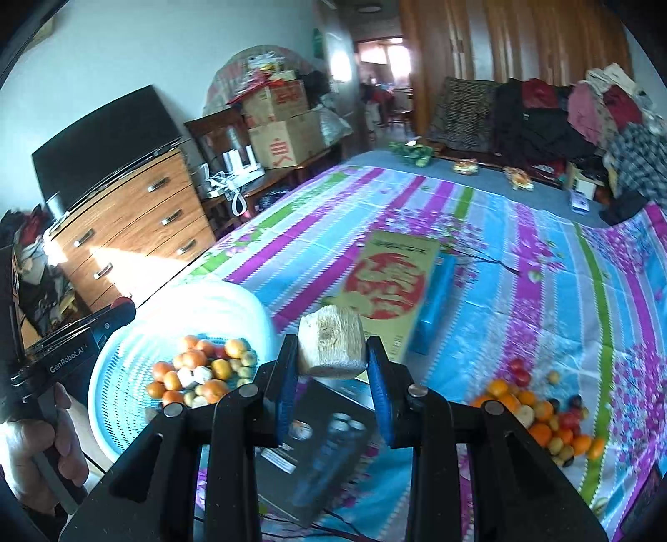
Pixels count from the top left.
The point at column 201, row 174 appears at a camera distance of 1198 mm.
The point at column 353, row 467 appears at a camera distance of 210 mm.
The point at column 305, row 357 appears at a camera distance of 108 mm.
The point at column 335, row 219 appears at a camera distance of 730 mm.
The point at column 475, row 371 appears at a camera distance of 338 mm.
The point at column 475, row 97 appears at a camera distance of 1224 mm.
